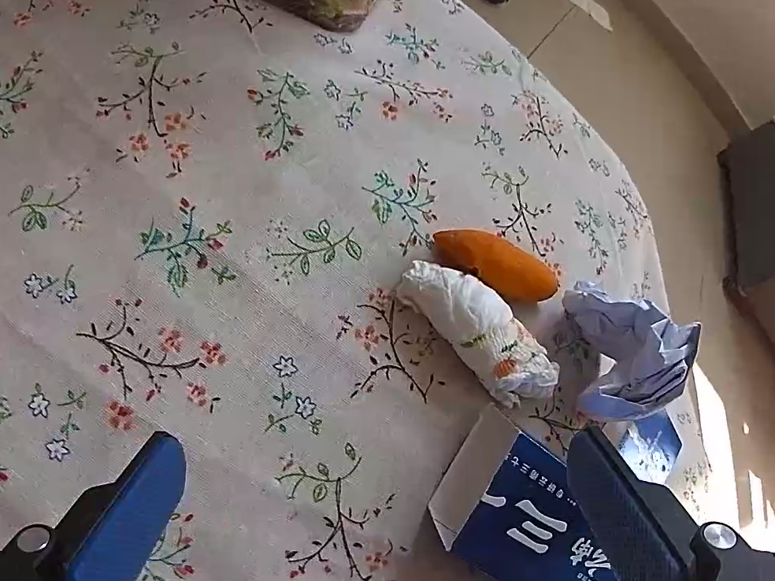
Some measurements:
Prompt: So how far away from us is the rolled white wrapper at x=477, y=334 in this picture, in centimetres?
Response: Approximately 20.7 centimetres.

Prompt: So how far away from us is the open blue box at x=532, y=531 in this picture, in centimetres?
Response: Approximately 17.3 centimetres.

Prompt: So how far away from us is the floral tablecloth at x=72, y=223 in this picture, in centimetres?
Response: Approximately 17.1 centimetres.

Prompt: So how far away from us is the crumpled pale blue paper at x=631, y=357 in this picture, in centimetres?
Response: Approximately 22.0 centimetres.

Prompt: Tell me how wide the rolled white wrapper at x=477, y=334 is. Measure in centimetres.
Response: I'd put it at 3.2 centimetres.

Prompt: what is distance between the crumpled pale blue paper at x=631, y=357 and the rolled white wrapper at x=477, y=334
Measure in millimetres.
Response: ~87 millimetres

